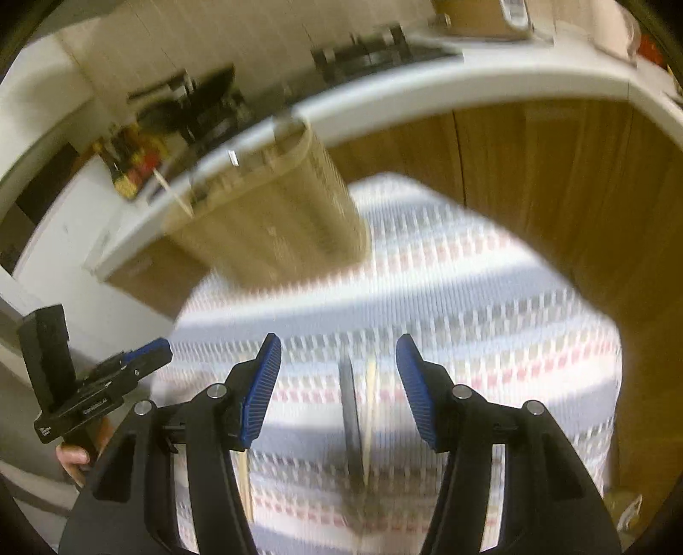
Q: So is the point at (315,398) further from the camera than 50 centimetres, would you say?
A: No.
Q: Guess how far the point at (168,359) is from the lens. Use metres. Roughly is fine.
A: I'd say 0.20 metres.
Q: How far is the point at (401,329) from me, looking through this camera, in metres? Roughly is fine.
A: Around 0.23 metres.
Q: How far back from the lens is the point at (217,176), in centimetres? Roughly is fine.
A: Depth: 26 centimetres.
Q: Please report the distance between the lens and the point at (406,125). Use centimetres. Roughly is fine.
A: Close to 33 centimetres.
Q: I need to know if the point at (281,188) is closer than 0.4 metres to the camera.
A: Yes.
